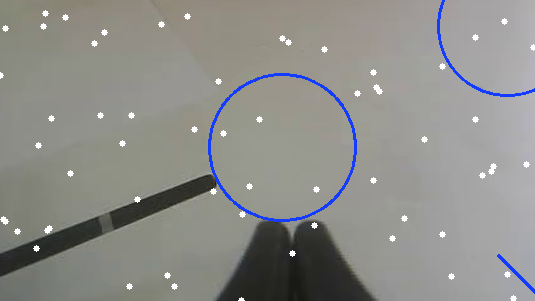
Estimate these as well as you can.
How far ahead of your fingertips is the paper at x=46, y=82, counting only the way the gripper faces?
about 14.4 inches

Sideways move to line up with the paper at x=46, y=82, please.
left: 7.2 inches

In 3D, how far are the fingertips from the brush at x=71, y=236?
about 8.4 inches

